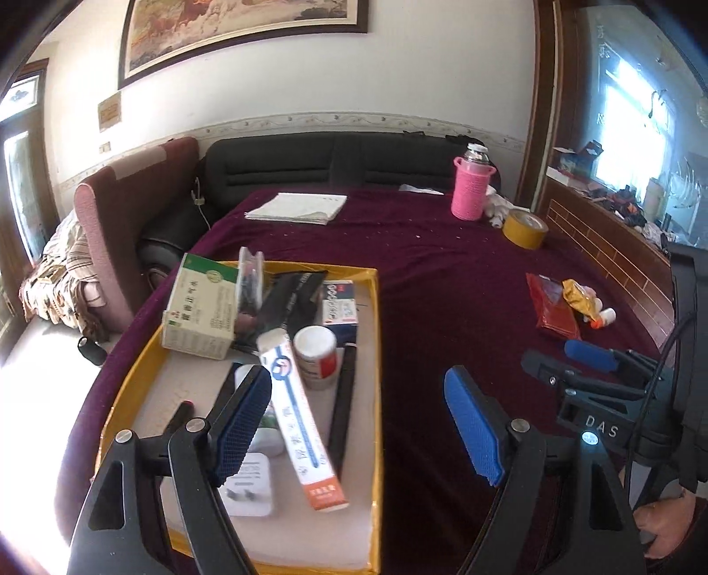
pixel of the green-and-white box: 199,309
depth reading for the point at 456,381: 10 cm
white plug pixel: 247,487
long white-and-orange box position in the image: 300,419
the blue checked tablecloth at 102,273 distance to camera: No blue checked tablecloth in view
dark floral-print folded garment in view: NO
